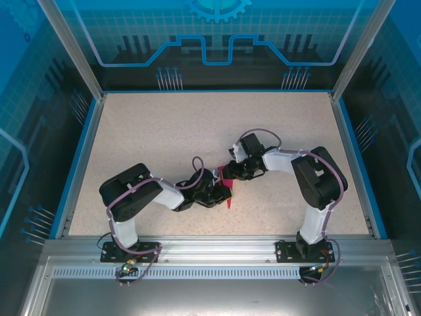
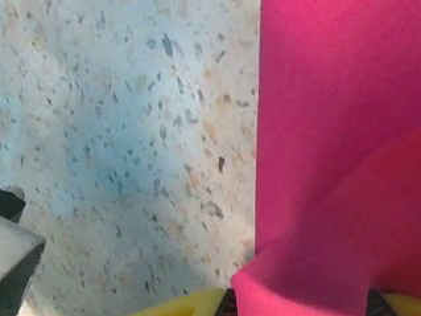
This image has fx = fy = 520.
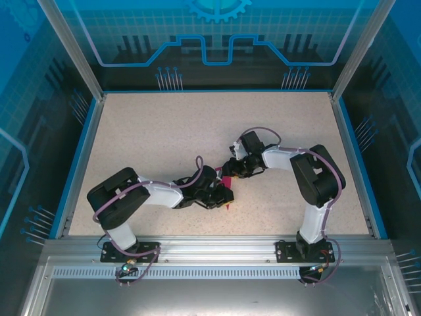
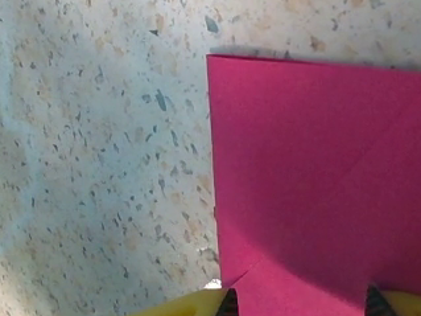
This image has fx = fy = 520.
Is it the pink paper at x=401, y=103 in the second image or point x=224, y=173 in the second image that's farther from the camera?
point x=224, y=173 in the second image

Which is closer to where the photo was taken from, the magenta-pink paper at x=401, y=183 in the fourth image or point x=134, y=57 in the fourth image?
magenta-pink paper at x=401, y=183 in the fourth image

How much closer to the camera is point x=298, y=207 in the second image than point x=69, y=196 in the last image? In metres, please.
0.080

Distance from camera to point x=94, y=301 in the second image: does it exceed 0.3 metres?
no

